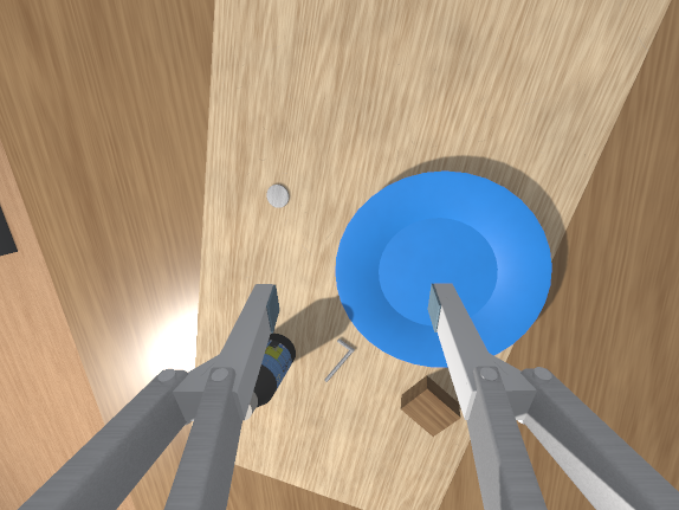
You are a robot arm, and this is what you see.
**How far away does the hex key @ x=342, y=361 sit from the point where this was shot? Reply in plain English.**
Relative to the camera, the hex key @ x=342, y=361 sits at a depth of 38.5 cm.

**Based on this photo, what's the distance between the plate @ x=443, y=246 and pixel x=519, y=155? Reply in plain English.**
The straight-line distance between the plate @ x=443, y=246 and pixel x=519, y=155 is 10.3 cm.

**At what distance from the camera does the block @ x=429, y=406 appear? Reply in plain English.**
In camera coordinates, the block @ x=429, y=406 has a depth of 35.5 cm.

**What's the z-distance of the bottle @ x=272, y=370 from the camera? Reply in plain English.**
The depth at the bottle @ x=272, y=370 is 34.6 cm.

**At what distance from the camera does the plate @ x=443, y=246 appear? Reply in plain English.**
The estimated depth of the plate @ x=443, y=246 from the camera is 32.0 cm.

**Distance, the coin @ x=277, y=195 to pixel x=270, y=181? Reply in plain English.**
Between the coin @ x=277, y=195 and pixel x=270, y=181, the distance is 1.6 cm.

**What's the distance from my viewpoint to the coin @ x=277, y=195? Reply in plain English.**
The depth of the coin @ x=277, y=195 is 34.4 cm.

**Based on this photo, what's the distance between the block @ x=429, y=406 and the bottle @ x=272, y=370? Reply in plain English.**
The 3D distance between the block @ x=429, y=406 and the bottle @ x=272, y=370 comes to 17.4 cm.

